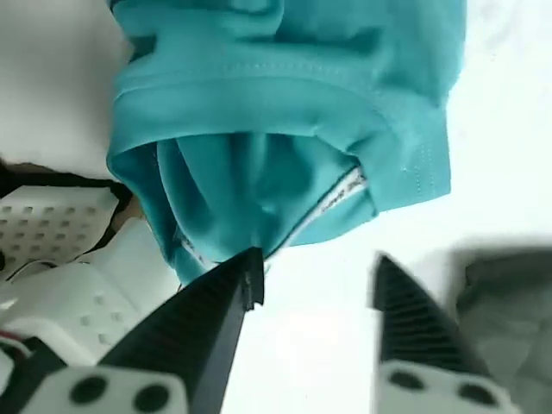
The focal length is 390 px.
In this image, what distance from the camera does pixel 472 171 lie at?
19.5 cm

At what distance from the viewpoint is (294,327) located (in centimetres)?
24.2

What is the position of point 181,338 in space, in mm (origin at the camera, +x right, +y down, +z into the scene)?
(-24, 31, 91)

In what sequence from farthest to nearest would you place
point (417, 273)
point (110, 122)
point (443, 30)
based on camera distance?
point (417, 273) → point (110, 122) → point (443, 30)

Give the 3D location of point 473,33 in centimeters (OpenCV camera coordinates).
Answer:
(8.1, -7.5, 16.8)

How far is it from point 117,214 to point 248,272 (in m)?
0.117

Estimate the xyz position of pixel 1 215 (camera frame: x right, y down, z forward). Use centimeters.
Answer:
(-14.1, 0.4, 19.3)

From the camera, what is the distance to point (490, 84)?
0.581ft

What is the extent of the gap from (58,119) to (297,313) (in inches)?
6.53

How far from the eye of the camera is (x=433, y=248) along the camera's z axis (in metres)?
0.215

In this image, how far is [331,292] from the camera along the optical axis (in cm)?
23.0

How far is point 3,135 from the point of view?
192 mm

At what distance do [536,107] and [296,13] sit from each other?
11.9cm

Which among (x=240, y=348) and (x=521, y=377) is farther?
(x=240, y=348)

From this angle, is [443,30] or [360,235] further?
[360,235]

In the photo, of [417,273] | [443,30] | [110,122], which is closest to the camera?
[443,30]

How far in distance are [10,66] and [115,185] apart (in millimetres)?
70

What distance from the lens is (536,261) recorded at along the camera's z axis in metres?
0.212

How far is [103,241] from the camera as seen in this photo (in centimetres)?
21.0

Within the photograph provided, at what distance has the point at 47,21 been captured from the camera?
17.0 cm

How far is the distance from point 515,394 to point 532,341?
0.114 ft

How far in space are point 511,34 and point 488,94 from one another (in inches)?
1.01
